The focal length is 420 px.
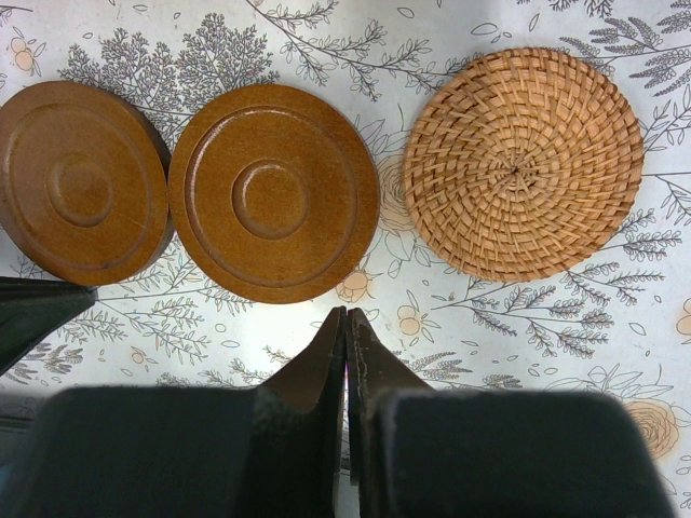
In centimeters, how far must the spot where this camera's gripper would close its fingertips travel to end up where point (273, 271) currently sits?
8.3

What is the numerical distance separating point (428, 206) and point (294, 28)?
0.347 feet

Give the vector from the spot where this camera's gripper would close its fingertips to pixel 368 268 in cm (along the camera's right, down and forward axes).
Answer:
(1.1, -1.6, 7.5)

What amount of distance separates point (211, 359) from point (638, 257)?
0.237 metres

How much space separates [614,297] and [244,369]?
205mm

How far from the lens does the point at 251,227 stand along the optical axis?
21.9 centimetres

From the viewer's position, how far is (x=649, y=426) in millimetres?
224

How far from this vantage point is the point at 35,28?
0.216 m

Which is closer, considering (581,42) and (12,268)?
(581,42)

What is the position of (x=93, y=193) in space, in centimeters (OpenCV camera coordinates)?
(-14.0, -3.8, 22.9)

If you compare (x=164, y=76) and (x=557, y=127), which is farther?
(x=164, y=76)

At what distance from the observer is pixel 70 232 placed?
0.235 meters

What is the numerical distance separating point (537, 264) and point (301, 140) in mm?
129

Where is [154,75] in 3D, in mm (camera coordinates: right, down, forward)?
(-99, -96, 214)

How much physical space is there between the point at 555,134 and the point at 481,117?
3.4 centimetres

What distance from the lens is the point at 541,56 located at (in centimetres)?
18.2

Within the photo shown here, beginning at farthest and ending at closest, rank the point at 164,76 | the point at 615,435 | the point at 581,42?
the point at 164,76, the point at 581,42, the point at 615,435

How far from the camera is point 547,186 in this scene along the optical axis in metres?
0.195

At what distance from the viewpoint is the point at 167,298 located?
0.247 meters

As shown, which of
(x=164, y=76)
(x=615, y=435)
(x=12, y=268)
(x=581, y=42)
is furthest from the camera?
(x=12, y=268)

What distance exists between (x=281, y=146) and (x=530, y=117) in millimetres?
116

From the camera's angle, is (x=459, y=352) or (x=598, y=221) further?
(x=459, y=352)

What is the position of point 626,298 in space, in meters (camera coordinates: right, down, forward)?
(0.138, 0.017, 0.209)

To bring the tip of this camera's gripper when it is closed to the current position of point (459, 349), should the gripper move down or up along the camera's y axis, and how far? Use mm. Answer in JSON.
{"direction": "down", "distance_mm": 28}

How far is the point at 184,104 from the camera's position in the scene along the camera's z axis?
21.5 cm

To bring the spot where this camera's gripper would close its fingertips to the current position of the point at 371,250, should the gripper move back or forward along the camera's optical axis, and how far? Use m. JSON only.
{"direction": "forward", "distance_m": 0.072}

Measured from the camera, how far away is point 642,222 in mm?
198
